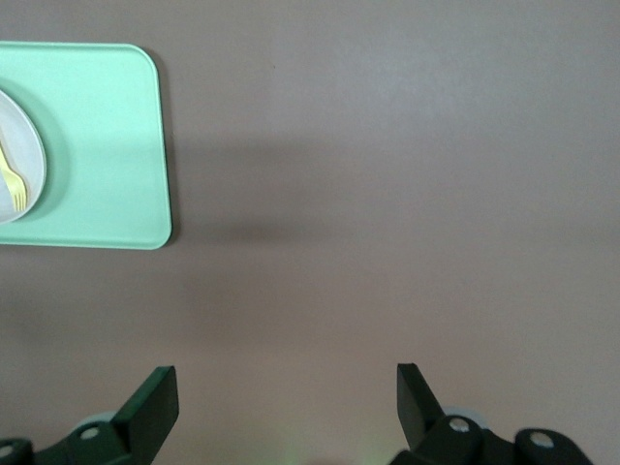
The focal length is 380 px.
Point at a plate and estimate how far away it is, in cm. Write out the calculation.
Location: (22, 147)
Opposite edges: (6, 157), (44, 157)
Size in pixels = 44 - 6 = 38 px
Real size: about 5.3 cm
Distance from the camera = focal length * real size / size in pixels = 380 * 5.3 / 38 = 53.0 cm
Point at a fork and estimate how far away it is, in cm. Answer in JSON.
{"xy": [14, 181], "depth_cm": 51.1}
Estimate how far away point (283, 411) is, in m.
0.621
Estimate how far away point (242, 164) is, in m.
0.498
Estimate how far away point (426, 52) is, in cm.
44.5
